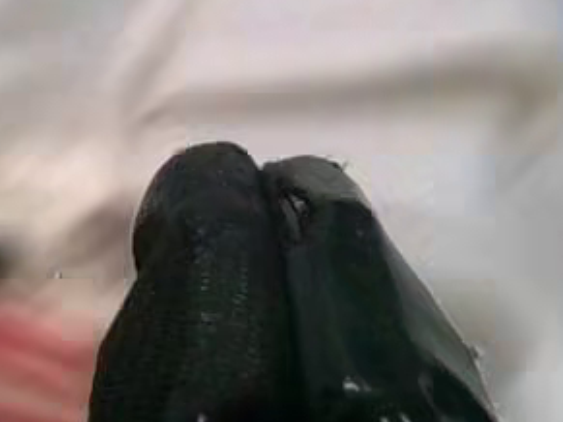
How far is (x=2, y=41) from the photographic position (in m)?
0.17

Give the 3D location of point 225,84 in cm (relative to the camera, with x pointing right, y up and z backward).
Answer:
(-1.1, 2.5, -15.2)

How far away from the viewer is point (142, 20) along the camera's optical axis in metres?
0.17

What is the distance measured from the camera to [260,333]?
6.4 cm

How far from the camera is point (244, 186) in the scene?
0.08 metres

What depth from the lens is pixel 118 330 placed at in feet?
0.22

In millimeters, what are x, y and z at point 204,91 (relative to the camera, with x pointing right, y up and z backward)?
(-15, 23, -153)

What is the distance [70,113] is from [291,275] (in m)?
0.10

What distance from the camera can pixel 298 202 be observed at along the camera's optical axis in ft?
0.26

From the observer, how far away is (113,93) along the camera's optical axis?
160mm

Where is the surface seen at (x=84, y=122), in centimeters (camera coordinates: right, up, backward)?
(-4.0, 1.8, -15.6)

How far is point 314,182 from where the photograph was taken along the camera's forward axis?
0.08 m

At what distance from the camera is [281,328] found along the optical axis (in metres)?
0.07

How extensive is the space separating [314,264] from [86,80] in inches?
4.20
